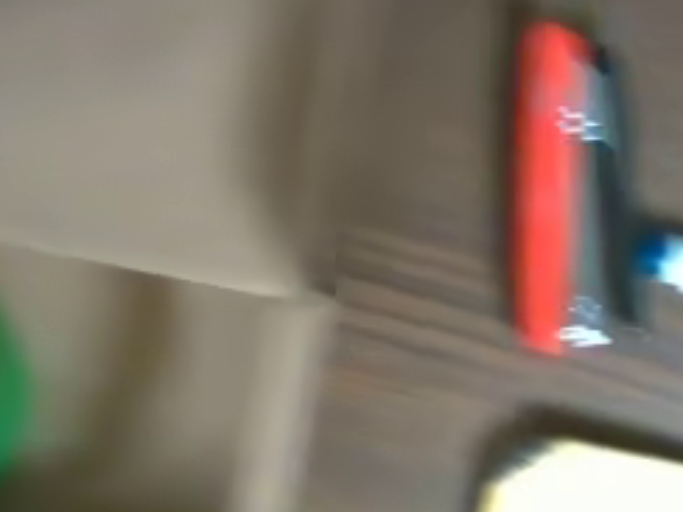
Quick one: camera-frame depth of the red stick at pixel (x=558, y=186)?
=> 286mm
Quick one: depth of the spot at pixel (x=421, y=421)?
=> 311mm
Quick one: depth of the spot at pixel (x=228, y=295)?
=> 318mm
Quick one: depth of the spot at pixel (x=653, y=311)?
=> 304mm
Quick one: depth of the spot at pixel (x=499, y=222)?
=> 309mm
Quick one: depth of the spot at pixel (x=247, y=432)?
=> 317mm
